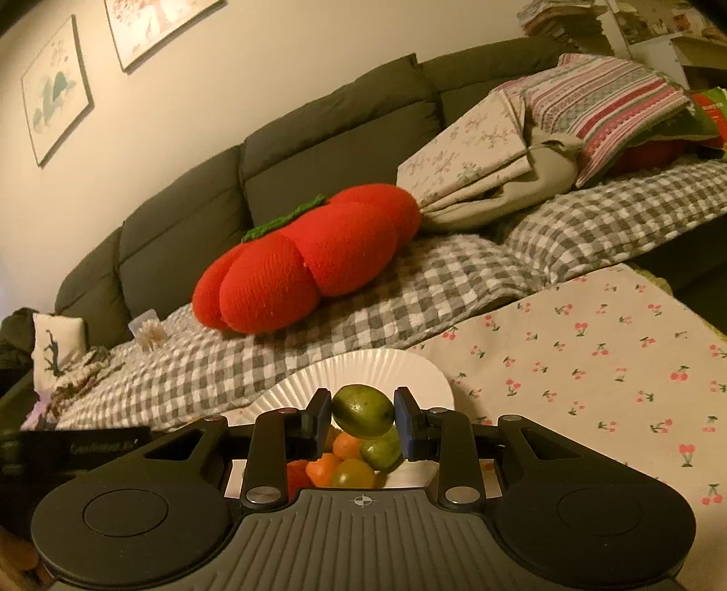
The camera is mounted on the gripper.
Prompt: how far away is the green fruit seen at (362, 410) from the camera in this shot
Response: About 5.1 inches.

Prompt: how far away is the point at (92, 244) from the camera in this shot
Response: About 43.3 inches.

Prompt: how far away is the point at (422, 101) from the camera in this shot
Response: About 28.8 inches.

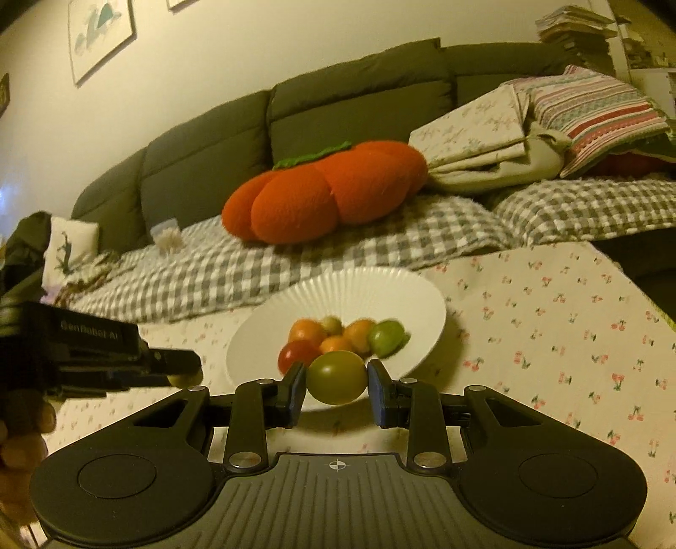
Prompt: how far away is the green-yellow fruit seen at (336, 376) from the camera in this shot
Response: About 5.1 inches.

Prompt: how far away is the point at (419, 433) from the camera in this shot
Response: About 2.7 inches.

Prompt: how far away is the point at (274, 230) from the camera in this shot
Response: About 16.7 inches.

